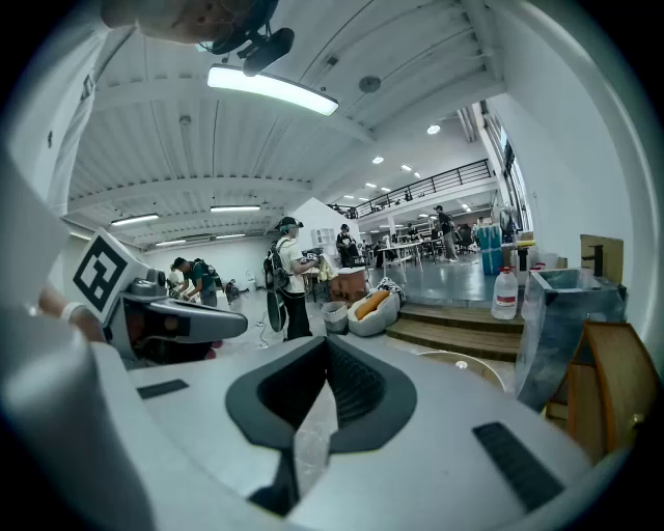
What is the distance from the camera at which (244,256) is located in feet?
18.529

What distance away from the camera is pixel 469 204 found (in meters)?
5.120

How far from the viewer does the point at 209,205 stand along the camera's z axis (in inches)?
130.08

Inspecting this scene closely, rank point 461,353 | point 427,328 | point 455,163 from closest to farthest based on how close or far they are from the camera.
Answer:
1. point 461,353
2. point 427,328
3. point 455,163

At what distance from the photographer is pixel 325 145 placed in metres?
2.190

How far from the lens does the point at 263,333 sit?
236.0 centimetres

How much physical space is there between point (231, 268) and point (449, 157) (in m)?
9.692

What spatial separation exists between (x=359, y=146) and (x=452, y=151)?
5.492m

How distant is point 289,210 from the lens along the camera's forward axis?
4.616 metres

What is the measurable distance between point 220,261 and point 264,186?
3.984 m

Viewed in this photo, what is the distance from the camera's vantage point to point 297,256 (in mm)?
1564

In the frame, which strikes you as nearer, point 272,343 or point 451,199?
point 272,343

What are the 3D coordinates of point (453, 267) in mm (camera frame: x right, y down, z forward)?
(3016, 137, 3260)

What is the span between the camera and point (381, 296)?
1.947 metres

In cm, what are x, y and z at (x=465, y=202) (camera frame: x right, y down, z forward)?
(571.3, -250.2, 520.9)

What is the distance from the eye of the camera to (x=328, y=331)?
2.016 metres

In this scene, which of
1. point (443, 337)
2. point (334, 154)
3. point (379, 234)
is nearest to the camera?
point (443, 337)

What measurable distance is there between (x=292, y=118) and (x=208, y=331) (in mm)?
2345

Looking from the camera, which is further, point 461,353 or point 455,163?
point 455,163

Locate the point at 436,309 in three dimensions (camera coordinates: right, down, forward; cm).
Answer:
(134.9, 61.8, 173.7)

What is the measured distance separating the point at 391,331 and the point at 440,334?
1.839 ft

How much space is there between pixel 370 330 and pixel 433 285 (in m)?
1.463

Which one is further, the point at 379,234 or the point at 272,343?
the point at 379,234
